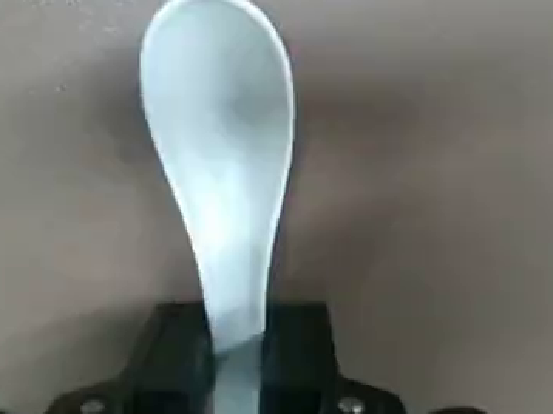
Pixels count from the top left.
The spoon near x=221, y=159 — depth? Spell it out.
Answer: fifteen centimetres
Work out how far point x=132, y=59 is from the camera's viewpoint. Spell it out.
Answer: fifteen centimetres
I'm wondering how far the spoon near x=221, y=159 is from point x=59, y=42. Spell it out.
Answer: five centimetres
What's the camera's distance to point x=547, y=124? Spell it out.
Answer: fifteen centimetres
Estimate how far point x=173, y=30 lies from point x=547, y=124 in the physical scene. Spell it out.
Answer: ten centimetres
I want to know how far point x=394, y=295 is from the camera. Spell it out.
Answer: seventeen centimetres
